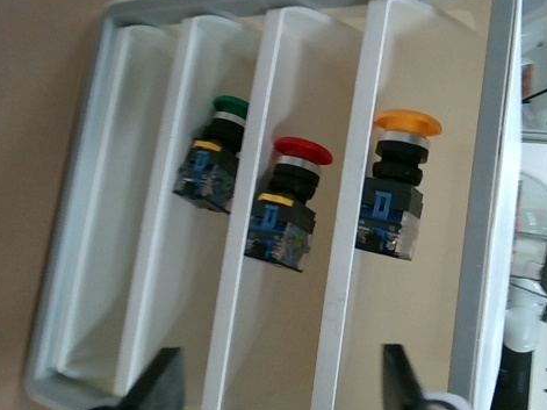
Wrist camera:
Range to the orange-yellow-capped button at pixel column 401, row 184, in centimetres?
23.3
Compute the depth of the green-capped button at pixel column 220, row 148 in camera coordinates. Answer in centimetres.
30.5
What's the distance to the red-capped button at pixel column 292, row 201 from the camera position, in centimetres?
26.0
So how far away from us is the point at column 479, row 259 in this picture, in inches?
7.5
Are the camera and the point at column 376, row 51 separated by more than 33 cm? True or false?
False
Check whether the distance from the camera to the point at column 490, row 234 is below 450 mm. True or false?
True
